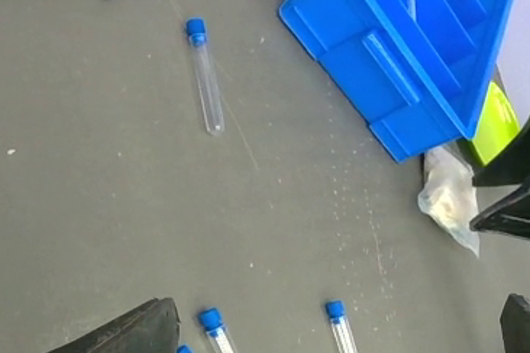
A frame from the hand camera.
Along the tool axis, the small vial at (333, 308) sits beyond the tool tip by 6.4 inches.
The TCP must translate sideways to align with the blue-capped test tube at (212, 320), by 3.1 inches left.
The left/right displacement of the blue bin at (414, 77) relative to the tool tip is 2.6 inches right.
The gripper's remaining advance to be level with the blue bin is 13.3 inches.
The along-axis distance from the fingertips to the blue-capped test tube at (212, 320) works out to 4.3 inches.
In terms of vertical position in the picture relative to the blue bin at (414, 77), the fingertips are further down.
